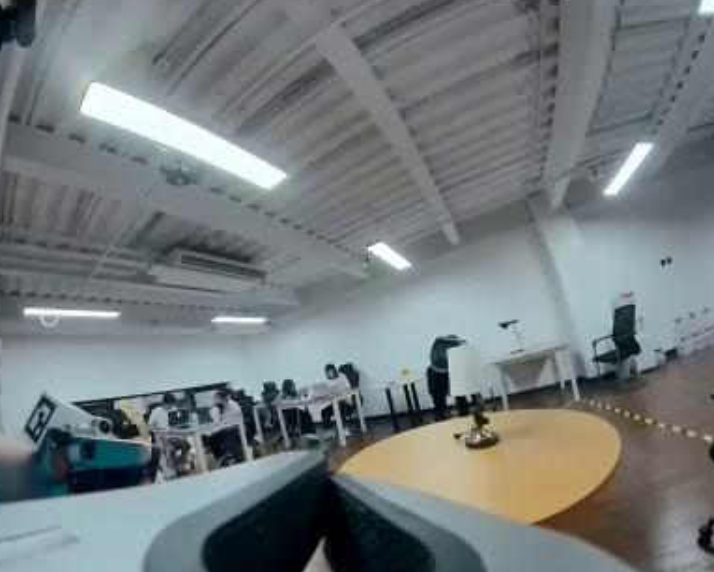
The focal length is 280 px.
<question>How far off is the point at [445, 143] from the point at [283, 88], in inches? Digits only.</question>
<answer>66.7</answer>
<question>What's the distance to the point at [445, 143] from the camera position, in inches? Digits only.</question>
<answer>106.3</answer>
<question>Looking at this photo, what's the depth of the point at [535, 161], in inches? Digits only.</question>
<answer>126.7</answer>
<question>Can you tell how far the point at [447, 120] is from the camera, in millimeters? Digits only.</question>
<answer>2447</answer>
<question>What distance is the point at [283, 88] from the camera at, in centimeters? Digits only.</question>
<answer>174.1</answer>
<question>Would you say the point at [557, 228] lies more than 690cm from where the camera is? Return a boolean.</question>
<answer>false</answer>
